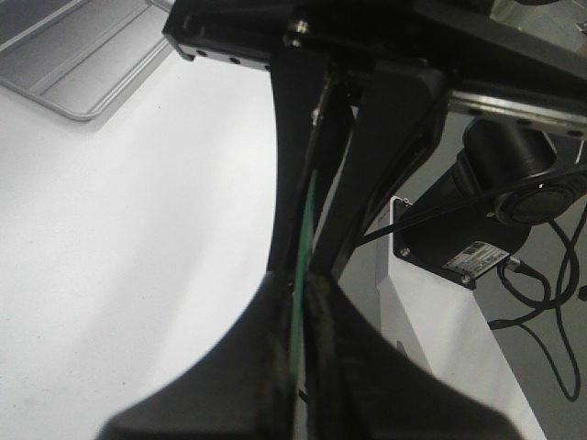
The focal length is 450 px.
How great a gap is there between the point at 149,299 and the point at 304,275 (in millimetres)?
214

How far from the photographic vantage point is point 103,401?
0.834ft

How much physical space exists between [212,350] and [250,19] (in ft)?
0.404

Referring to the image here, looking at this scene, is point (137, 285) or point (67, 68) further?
point (67, 68)

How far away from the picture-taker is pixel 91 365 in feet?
0.864

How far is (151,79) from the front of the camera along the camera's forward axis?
445 millimetres

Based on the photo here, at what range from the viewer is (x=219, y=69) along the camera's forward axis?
20.00 inches

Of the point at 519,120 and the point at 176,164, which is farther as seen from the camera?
the point at 176,164

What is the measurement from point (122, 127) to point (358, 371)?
36.4 centimetres

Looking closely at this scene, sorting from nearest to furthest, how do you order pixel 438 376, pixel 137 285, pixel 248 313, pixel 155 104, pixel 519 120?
pixel 248 313
pixel 519 120
pixel 137 285
pixel 438 376
pixel 155 104

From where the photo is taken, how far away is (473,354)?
41.2 cm

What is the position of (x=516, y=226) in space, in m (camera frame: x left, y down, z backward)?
(-0.192, 0.023, -0.391)

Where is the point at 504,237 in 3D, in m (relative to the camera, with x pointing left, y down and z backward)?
(-0.191, 0.035, -0.410)

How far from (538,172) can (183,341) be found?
287 mm

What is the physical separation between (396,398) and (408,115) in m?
0.087

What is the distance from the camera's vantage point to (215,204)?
1.250 ft

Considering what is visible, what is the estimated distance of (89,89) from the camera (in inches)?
15.56

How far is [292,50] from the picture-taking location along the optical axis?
14.5 cm

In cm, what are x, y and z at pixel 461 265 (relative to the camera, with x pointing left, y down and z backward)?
(-16.4, 6.4, -44.3)

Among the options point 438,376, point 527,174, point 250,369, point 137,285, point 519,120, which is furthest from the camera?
point 438,376

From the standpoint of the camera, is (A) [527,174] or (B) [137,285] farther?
(A) [527,174]

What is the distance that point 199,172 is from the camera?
395mm
